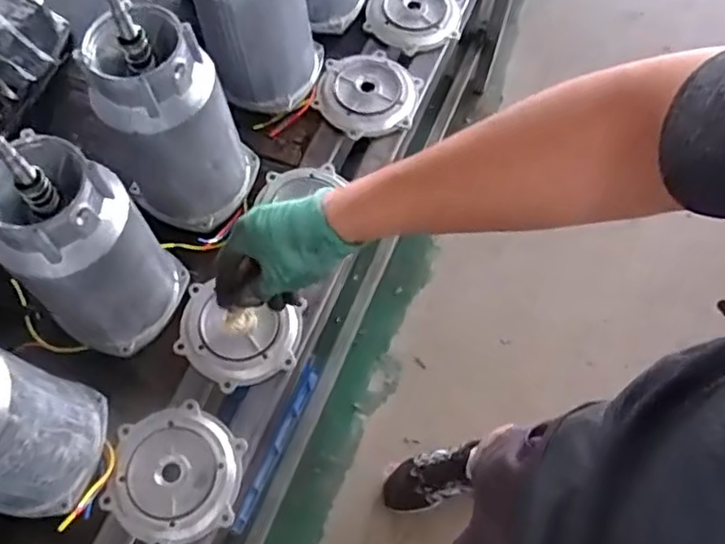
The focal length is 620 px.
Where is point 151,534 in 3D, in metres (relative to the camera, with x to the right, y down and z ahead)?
(-0.194, 0.242, 0.552)

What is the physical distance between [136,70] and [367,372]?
3.390ft

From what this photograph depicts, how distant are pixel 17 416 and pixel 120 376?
0.18m

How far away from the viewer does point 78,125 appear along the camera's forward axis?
75.9 centimetres

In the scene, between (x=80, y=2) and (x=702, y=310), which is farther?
(x=702, y=310)

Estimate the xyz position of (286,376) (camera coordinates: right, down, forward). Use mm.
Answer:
(-79, 108, 631)

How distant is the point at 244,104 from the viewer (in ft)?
2.56

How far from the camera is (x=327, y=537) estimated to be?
1.33 meters

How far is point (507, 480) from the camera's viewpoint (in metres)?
0.58

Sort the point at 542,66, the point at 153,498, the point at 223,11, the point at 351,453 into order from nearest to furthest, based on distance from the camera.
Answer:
1. the point at 153,498
2. the point at 223,11
3. the point at 351,453
4. the point at 542,66

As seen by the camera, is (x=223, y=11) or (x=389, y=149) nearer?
(x=223, y=11)

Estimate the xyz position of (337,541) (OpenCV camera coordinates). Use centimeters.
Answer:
(-5.4, 58.9, 132.4)

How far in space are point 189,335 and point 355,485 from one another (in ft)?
2.79

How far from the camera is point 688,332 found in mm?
1448

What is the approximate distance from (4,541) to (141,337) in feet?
0.75

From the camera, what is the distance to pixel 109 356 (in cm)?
63.4

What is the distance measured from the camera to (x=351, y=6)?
2.745 ft

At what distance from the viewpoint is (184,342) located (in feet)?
2.10

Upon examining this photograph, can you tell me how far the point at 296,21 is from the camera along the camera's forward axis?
710 mm

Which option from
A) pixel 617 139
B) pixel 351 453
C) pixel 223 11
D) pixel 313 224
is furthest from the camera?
pixel 351 453

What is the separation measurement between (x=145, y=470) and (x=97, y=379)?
122mm

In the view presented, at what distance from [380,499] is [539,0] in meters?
1.56

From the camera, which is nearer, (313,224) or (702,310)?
(313,224)
